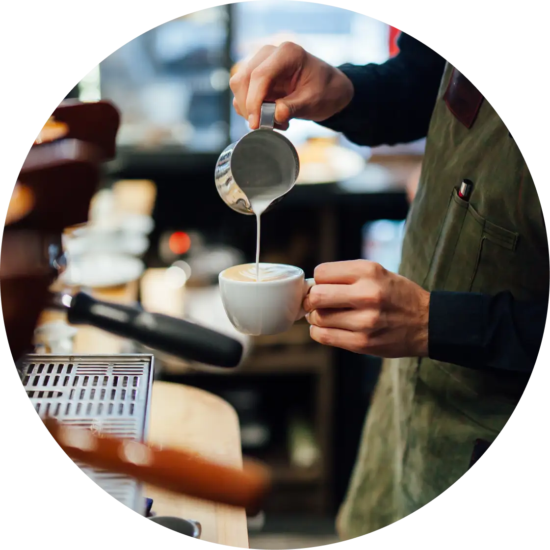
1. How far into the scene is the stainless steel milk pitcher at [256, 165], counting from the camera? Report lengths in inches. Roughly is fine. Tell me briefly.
Measured from the camera, the stainless steel milk pitcher at [256, 165] is 45 in away.
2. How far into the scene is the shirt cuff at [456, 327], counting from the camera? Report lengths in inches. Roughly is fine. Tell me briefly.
Measured from the camera, the shirt cuff at [456, 327] is 43 in away.
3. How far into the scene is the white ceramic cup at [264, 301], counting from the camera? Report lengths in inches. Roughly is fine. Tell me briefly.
Measured from the camera, the white ceramic cup at [264, 301] is 42 in away.
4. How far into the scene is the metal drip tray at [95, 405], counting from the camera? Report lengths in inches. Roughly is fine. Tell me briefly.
Measured from the camera, the metal drip tray at [95, 405] is 39 in away.
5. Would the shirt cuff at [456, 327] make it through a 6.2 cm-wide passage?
no
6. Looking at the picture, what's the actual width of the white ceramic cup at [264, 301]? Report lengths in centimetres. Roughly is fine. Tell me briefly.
To grasp the white ceramic cup at [264, 301], the gripper must open about 9 cm.
